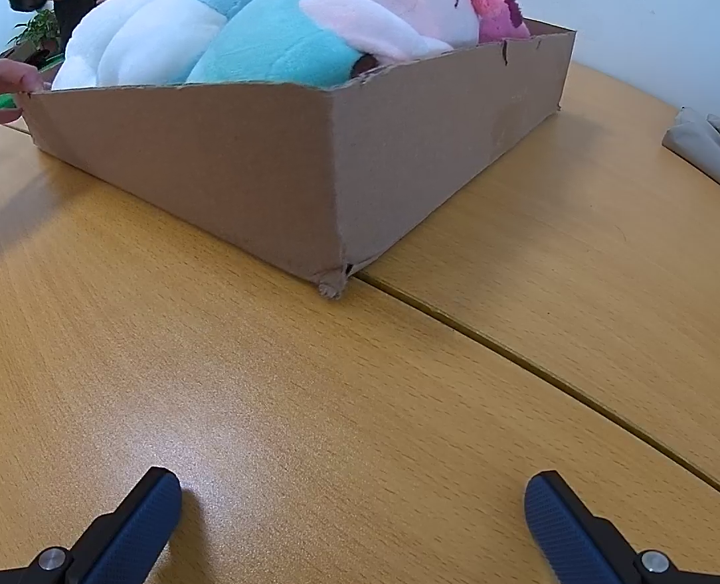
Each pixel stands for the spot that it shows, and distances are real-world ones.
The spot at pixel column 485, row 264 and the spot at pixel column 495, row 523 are 0.11 metres apart.
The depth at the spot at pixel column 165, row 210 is 0.21 metres.
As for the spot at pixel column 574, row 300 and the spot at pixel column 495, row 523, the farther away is the spot at pixel column 574, row 300.
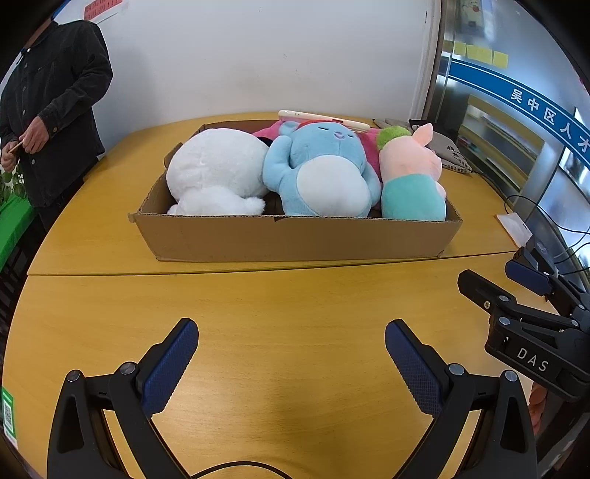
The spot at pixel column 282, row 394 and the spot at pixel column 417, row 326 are 0.18 metres apart.
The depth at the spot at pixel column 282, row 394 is 0.19 metres.
